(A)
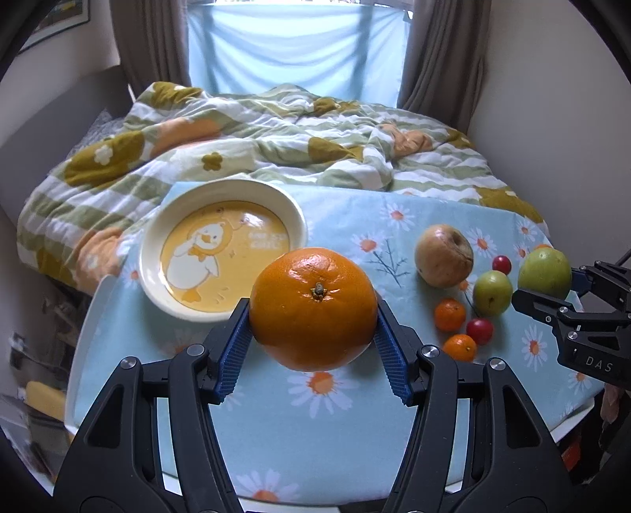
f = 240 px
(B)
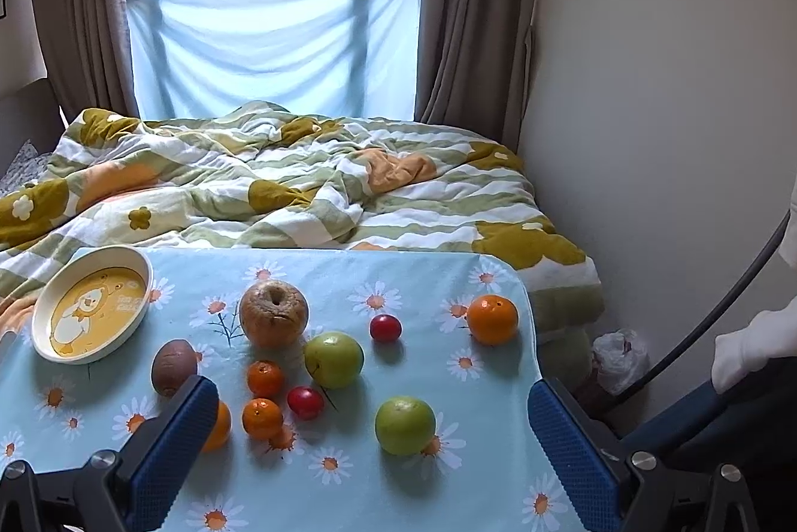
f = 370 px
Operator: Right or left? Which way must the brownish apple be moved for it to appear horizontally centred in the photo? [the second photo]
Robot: right
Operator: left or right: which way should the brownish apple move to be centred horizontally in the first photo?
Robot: left
